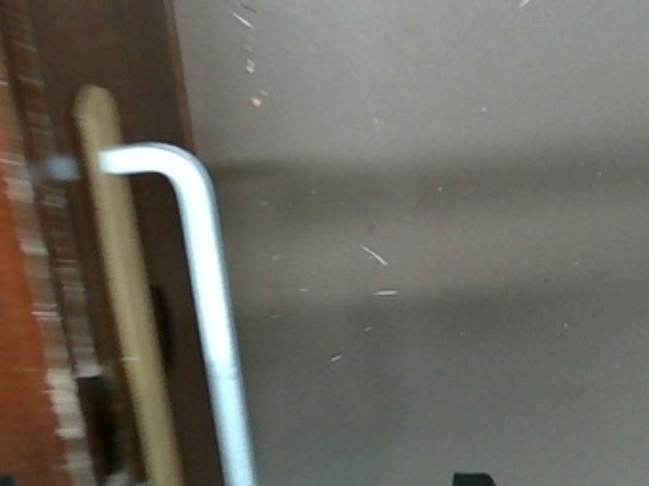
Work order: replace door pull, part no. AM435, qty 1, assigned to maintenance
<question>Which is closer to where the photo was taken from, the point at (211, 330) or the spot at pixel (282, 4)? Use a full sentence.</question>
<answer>Between the point at (211, 330) and the spot at pixel (282, 4), the one closer to the camera is the point at (211, 330).</answer>
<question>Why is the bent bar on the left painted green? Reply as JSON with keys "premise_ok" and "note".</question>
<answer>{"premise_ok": false, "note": "The bent bar isn't green, it's a pale silvery color."}</answer>
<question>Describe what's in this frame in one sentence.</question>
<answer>A shiny bent metal bar, probably a handle, runs along the left beside a tan strip on a dark brown edge, with a scuffed grey-brown surface filling the rest.</answer>
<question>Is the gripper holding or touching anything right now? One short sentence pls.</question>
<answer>It doesn't appear to be holding anything, as only small dark tips show at the bottom edge.</answer>
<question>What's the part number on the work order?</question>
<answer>AM435</answer>
